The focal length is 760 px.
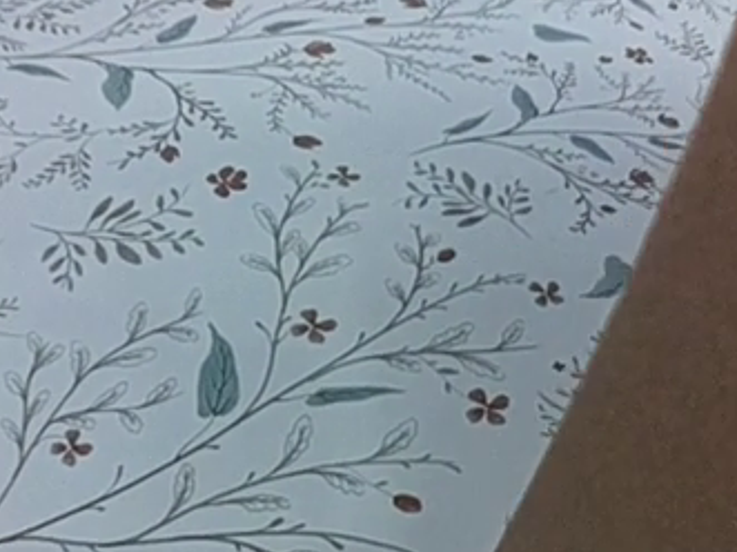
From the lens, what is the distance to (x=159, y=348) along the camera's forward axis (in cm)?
24.0

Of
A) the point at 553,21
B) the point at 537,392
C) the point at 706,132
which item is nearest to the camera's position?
the point at 706,132

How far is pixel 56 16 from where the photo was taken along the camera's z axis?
38.0cm

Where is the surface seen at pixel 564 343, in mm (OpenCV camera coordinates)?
(66, 23, 251)

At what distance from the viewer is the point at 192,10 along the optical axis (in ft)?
1.265

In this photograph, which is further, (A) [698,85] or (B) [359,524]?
(A) [698,85]

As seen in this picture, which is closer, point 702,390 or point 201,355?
point 702,390

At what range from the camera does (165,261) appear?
0.869ft

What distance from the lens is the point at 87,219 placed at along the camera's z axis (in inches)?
10.93

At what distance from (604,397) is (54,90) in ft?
1.054

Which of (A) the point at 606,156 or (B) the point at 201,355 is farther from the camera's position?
(A) the point at 606,156

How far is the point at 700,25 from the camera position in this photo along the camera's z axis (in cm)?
42.1

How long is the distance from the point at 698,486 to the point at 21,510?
0.192m

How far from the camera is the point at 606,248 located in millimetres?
283

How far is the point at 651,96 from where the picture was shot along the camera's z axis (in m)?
0.359

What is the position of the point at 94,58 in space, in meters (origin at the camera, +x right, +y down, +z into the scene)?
(-0.136, -0.108, 0.351)

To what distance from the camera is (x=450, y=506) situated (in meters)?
0.209

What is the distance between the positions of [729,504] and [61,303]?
0.233 m

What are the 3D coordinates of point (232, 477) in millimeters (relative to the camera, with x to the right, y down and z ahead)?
(-40, 58, 211)

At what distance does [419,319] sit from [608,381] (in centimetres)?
17.0

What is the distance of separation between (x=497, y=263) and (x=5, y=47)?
10.94 inches

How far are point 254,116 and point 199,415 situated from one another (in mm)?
148

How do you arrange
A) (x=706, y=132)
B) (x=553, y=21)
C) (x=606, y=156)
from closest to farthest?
(x=706, y=132) < (x=606, y=156) < (x=553, y=21)
